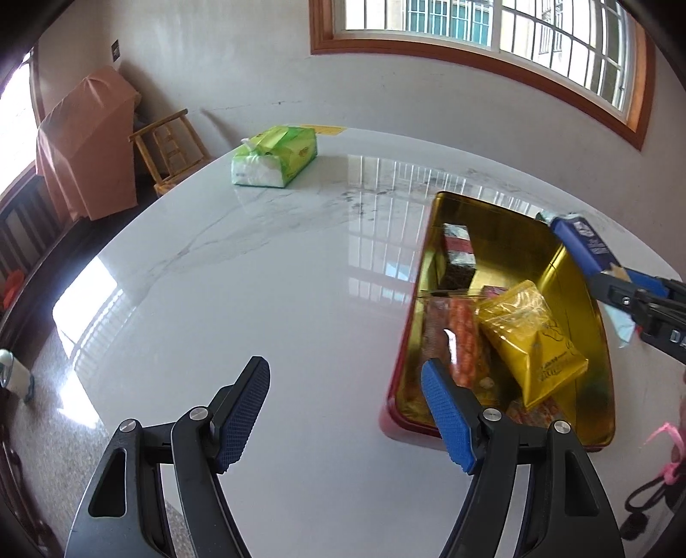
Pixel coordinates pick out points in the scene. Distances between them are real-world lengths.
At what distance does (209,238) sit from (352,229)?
17.5 cm

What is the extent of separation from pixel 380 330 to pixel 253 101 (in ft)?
4.592

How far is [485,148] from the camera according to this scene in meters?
0.864

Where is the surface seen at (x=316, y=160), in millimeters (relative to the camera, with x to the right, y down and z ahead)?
(-48, -227, 420)

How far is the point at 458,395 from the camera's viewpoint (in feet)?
0.266

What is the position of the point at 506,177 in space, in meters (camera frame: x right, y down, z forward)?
(0.318, -0.221, 0.409)

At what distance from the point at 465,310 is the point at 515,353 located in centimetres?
4.8

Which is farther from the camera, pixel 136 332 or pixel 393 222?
pixel 393 222

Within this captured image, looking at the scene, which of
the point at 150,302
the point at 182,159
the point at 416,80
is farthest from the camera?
the point at 182,159

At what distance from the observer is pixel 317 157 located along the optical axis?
428 millimetres

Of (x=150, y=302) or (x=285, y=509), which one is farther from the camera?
(x=150, y=302)

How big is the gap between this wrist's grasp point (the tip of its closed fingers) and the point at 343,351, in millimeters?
68

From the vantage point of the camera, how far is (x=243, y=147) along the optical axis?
0.328 m

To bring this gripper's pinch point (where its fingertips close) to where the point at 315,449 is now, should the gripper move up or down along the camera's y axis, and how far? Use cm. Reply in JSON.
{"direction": "down", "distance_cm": 7.0}

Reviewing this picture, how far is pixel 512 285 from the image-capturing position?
9.27 inches

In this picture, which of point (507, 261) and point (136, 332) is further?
point (507, 261)

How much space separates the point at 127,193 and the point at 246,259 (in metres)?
1.899

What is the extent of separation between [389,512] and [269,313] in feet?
0.595

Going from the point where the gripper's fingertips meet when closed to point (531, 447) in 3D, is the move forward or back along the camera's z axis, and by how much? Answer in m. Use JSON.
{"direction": "back", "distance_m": 0.077}

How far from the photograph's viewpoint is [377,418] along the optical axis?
0.163 meters

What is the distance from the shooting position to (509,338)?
0.502 ft

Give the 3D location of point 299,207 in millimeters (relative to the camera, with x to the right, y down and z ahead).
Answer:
(-57, -106, 323)

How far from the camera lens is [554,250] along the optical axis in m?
0.237

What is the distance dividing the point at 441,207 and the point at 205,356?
26.8cm

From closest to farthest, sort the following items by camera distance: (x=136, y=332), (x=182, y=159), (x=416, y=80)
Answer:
(x=136, y=332), (x=416, y=80), (x=182, y=159)

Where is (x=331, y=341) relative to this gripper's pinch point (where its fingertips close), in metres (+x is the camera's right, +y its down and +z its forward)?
(-0.009, 0.005, 0.073)

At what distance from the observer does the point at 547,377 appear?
13.1 cm
